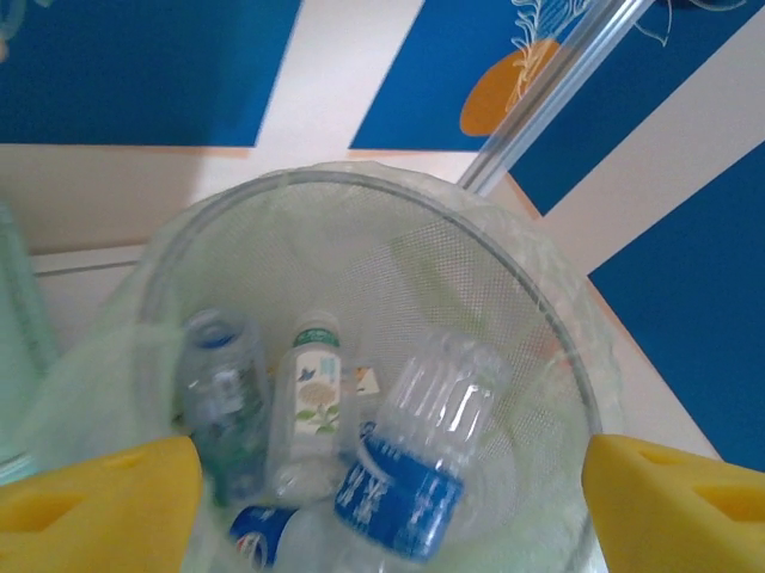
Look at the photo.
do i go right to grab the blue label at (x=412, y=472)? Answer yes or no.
yes
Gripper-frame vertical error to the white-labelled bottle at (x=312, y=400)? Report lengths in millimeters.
down 129 millimeters
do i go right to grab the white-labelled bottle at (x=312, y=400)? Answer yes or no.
no
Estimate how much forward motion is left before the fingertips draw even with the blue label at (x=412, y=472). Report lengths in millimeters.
110 millimeters
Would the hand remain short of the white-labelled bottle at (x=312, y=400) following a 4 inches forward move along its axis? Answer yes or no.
yes
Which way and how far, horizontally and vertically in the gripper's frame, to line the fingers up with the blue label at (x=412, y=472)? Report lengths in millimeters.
right 13 millimeters and down 122 millimeters
